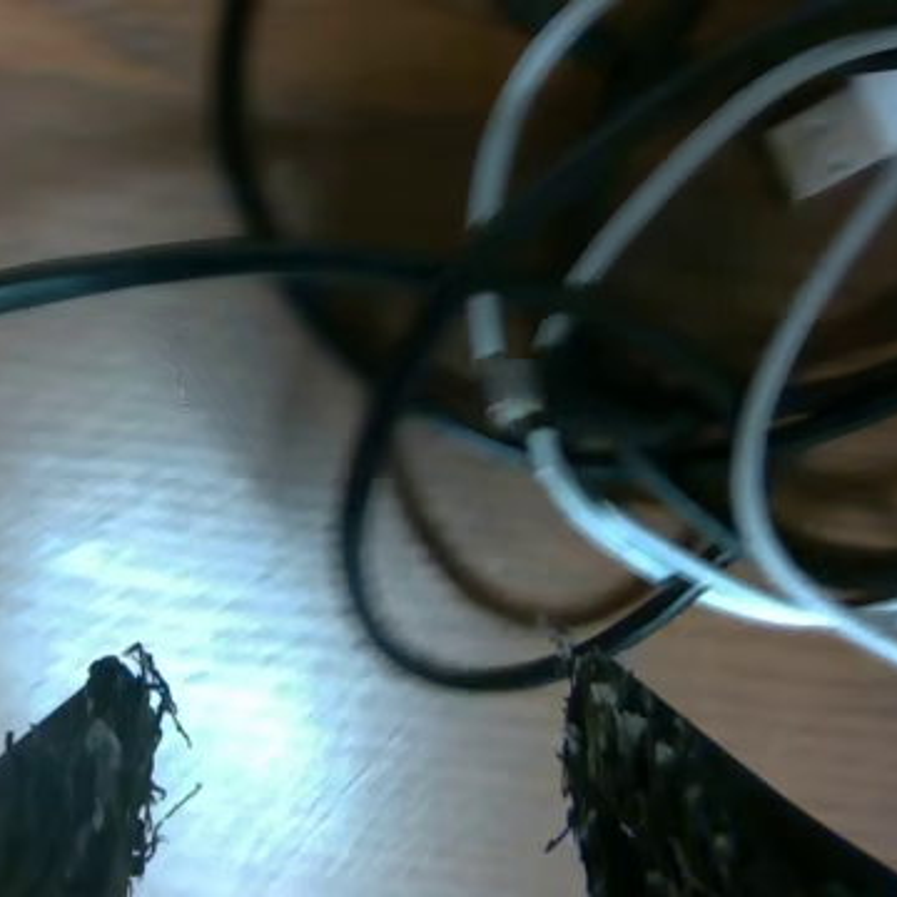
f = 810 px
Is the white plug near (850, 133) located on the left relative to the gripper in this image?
No
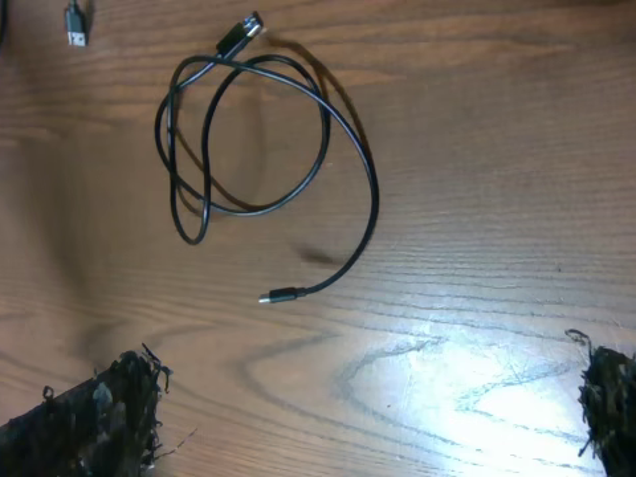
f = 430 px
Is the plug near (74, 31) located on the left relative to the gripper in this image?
Yes
